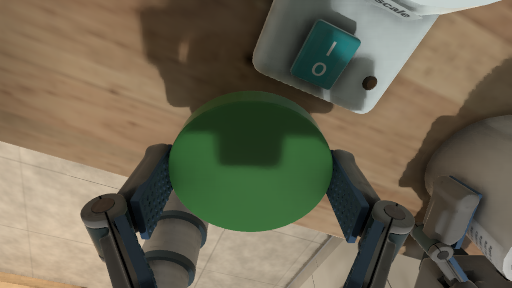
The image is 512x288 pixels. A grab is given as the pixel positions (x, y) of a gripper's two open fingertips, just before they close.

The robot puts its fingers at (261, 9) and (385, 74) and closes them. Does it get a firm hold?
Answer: Yes

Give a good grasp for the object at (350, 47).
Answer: [[279, 36], [360, 72]]

